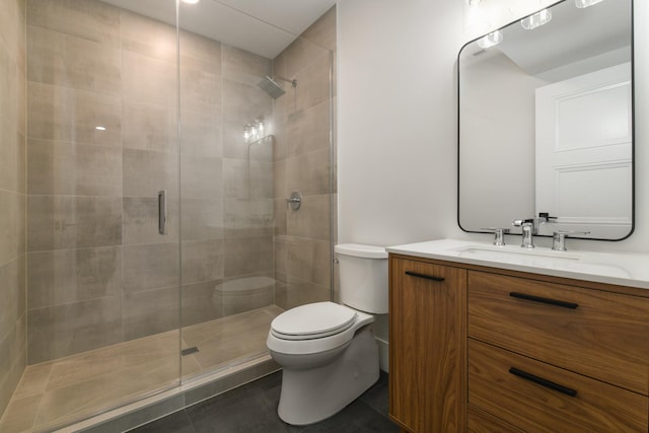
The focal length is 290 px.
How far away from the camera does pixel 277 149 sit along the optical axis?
2307 mm

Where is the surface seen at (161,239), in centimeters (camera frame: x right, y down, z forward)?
(-130, 19, 233)

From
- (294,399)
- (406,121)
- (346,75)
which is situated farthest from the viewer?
(346,75)

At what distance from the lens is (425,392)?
1.13m

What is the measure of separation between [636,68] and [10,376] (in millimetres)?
3097

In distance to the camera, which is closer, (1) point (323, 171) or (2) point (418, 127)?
(2) point (418, 127)

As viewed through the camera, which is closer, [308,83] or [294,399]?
[294,399]

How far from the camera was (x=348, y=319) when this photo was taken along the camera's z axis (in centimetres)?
151

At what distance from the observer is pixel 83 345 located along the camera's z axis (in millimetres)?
2027

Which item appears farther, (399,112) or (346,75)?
(346,75)

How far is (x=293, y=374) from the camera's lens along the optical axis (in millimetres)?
1442

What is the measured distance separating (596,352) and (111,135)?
9.25 feet

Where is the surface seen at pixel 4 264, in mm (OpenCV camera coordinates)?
(-1593, 237, 1450)

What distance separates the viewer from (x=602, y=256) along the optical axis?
3.41 feet

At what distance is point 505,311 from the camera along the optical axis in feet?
2.99

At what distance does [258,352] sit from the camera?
1.93 meters

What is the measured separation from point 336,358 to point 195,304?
4.05 ft

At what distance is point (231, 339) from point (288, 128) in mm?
1634

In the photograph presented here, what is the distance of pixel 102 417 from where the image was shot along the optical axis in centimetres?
135

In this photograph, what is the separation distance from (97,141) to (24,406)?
1.63 m

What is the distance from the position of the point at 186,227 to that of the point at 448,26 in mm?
2035

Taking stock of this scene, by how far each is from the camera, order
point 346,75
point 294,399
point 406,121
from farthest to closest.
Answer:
point 346,75, point 406,121, point 294,399

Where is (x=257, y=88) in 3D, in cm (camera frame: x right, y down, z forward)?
(-51, -97, 221)
